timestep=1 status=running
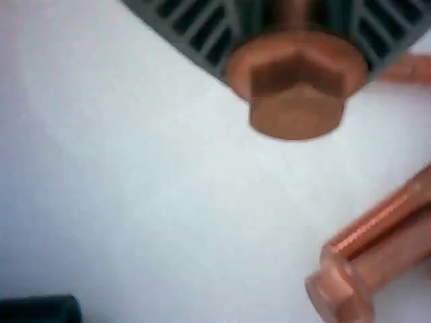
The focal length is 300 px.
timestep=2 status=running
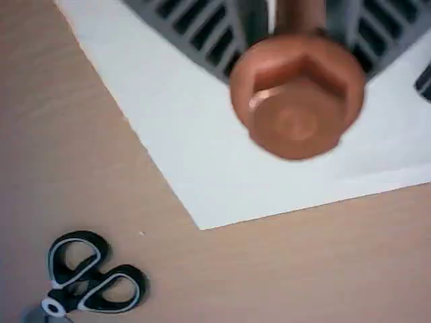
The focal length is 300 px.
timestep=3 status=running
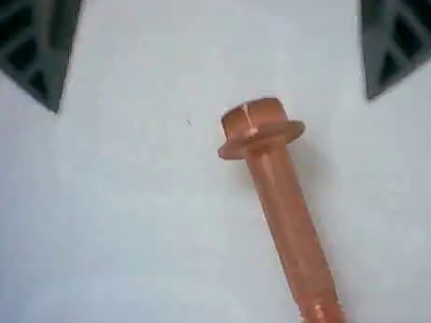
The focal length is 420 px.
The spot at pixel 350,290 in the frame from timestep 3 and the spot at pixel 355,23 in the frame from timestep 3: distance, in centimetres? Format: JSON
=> {"result_cm": 14.3}
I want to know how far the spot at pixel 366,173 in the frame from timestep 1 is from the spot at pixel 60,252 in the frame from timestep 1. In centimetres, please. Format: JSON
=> {"result_cm": 23.5}
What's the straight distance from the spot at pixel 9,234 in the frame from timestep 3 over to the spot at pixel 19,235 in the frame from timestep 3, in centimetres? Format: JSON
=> {"result_cm": 0.6}
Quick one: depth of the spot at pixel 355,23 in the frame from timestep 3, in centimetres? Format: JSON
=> {"result_cm": 21.6}
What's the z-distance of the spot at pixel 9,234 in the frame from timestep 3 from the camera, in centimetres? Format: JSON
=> {"result_cm": 23.1}
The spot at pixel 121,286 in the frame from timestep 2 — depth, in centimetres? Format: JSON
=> {"result_cm": 27.2}
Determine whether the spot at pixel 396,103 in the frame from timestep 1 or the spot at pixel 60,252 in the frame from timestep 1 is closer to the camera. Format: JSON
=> {"result": "spot at pixel 396,103 in the frame from timestep 1"}
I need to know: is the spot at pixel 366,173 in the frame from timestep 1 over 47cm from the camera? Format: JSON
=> {"result": false}
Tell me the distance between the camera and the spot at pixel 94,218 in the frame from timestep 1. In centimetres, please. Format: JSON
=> {"result_cm": 22.8}
